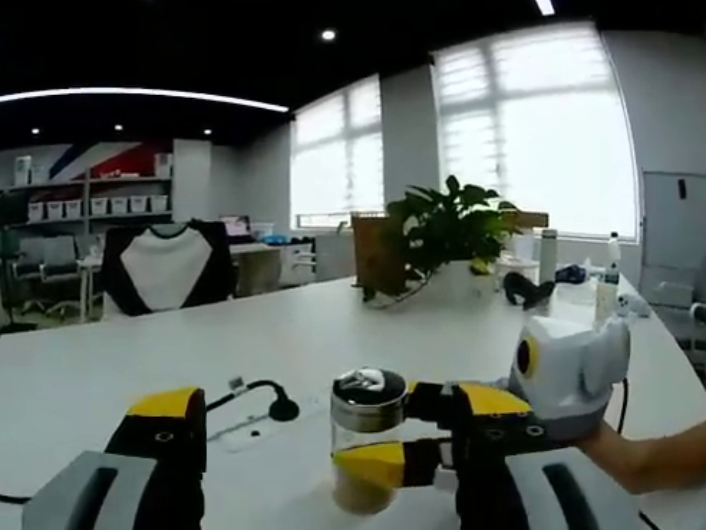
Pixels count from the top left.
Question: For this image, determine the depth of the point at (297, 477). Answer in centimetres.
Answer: 23.1

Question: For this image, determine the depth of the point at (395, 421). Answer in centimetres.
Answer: 18.0

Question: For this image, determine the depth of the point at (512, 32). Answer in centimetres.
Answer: 175.0

